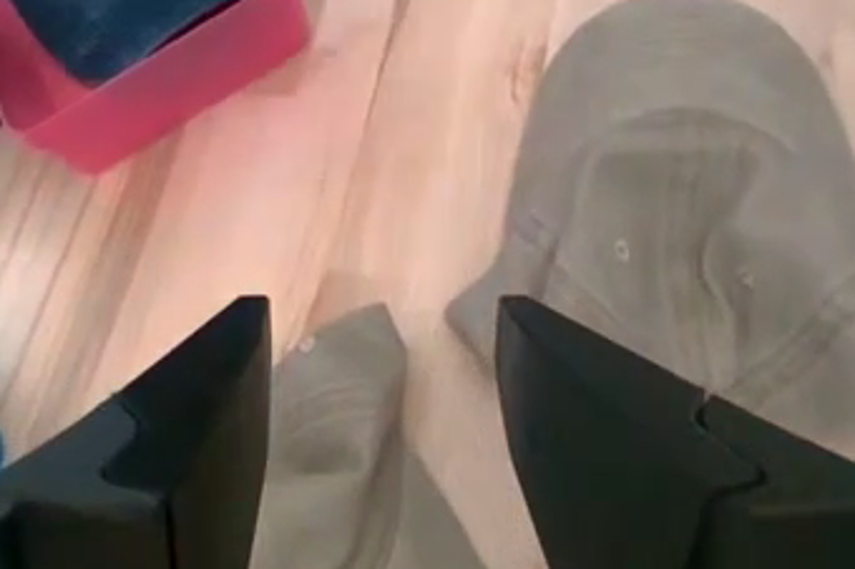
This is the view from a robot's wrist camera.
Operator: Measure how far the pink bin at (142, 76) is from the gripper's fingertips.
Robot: About 367 mm
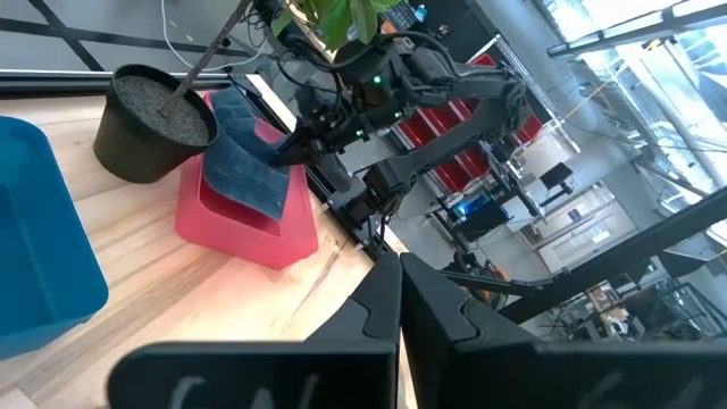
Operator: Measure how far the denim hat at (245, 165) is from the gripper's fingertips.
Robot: About 443 mm
